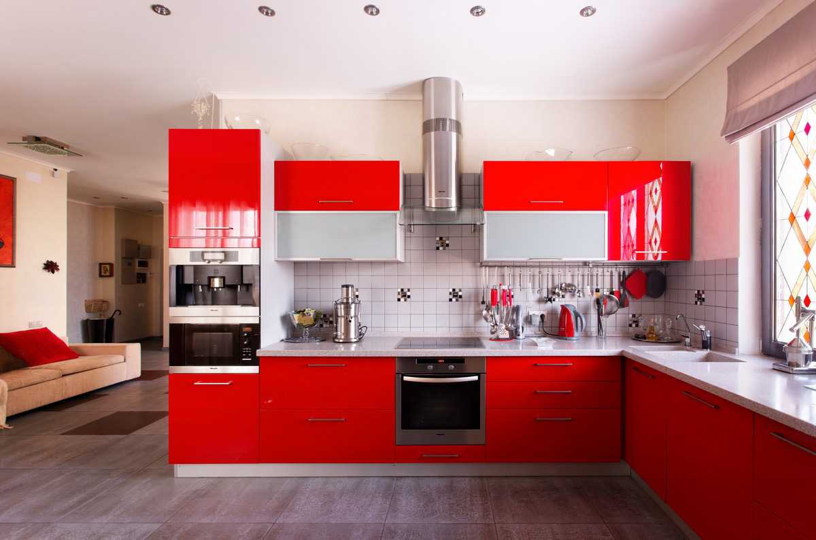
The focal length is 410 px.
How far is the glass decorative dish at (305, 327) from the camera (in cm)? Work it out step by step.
Edges: (284, 339), (324, 339)
Real span ~ 28.7 cm
Span in pixels = 324 - 284 = 40 px
Distance = focal length * real span / span in pixels = 410 * 28.7 / 40 = 294.2 cm
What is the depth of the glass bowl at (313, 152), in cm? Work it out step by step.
Edges: (291, 151), (329, 151)
Real span ~ 28.4 cm
Span in pixels = 329 - 291 = 38 px
Distance = focal length * real span / span in pixels = 410 * 28.4 / 38 = 306.4 cm
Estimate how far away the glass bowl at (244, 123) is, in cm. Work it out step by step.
Edges: (223, 118), (271, 126)
Real span ~ 34.2 cm
Span in pixels = sqrt((271 - 223)**2 + (126 - 118)**2) = 49 px
Distance = focal length * real span / span in pixels = 410 * 34.2 / 49 = 286.2 cm
